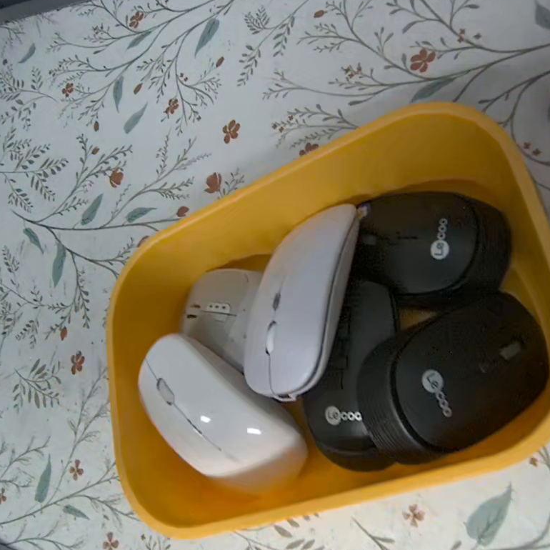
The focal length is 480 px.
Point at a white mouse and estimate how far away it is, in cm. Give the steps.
Location: (231, 431)
Edge pixels: (143, 361), (289, 479)
Span in the image = √((289 - 143)² + (479 - 361)²) = 188 px
True span ≈ 10.7 cm
Distance from the camera = focal length × true span / span in the image = 480 × 10.7 / 188 = 27.3 cm
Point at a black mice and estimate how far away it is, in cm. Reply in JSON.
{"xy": [369, 309], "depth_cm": 25.5}
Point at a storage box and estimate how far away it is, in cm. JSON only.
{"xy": [436, 146], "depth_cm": 24.9}
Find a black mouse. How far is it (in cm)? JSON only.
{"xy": [431, 238], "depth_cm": 25.4}
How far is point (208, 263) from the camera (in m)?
0.32
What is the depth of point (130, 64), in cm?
44.3
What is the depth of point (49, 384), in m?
0.41
